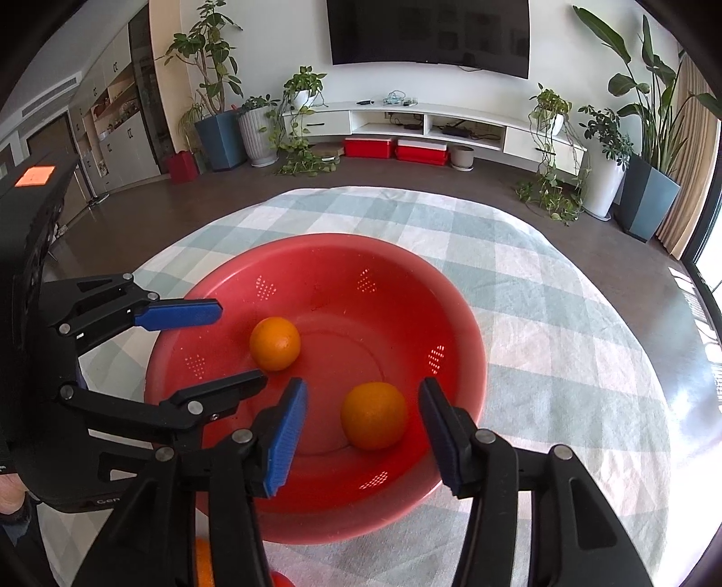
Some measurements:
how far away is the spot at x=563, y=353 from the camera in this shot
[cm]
About 17.9 cm
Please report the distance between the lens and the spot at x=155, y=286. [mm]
About 268 mm
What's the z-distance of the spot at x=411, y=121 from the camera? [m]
About 1.607 m
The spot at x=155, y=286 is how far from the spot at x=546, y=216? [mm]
About 1708 mm
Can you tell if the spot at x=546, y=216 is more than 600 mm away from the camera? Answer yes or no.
Yes
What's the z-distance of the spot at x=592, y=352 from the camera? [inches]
About 6.9 in
